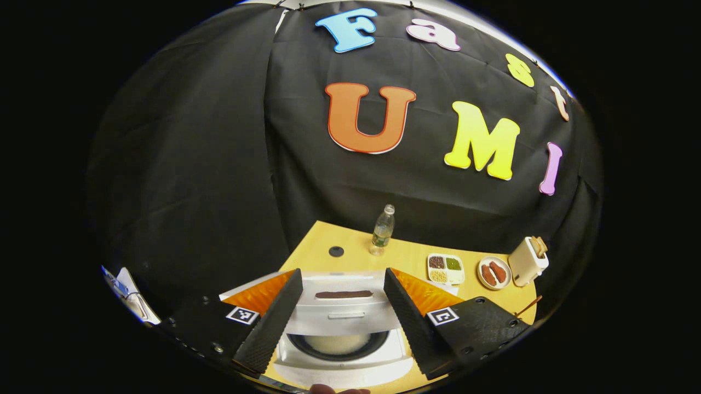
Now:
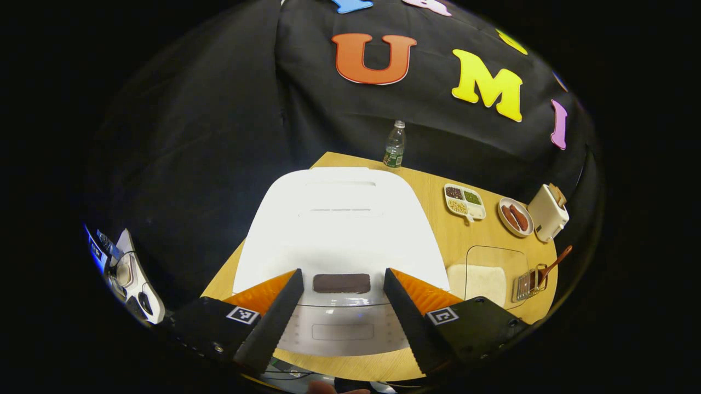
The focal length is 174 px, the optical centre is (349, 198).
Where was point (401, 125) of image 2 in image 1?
[390, 210]
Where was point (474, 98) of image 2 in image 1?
[466, 163]
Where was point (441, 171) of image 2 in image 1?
[427, 239]
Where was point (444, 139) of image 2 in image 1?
[432, 207]
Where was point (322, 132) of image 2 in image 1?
[313, 199]
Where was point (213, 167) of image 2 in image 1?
[206, 228]
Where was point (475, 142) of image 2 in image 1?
[462, 208]
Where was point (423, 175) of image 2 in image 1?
[409, 246]
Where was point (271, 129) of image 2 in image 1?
[261, 193]
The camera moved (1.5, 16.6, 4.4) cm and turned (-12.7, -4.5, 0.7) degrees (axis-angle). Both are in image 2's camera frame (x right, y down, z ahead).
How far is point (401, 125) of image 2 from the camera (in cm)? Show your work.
Match in image 1: (390, 210)
Lens distortion: too large to triangulate
Depth ≈ 46.6 cm
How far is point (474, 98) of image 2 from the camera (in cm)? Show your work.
Match in image 1: (466, 163)
Lens distortion: too large to triangulate
Depth ≈ 43.3 cm
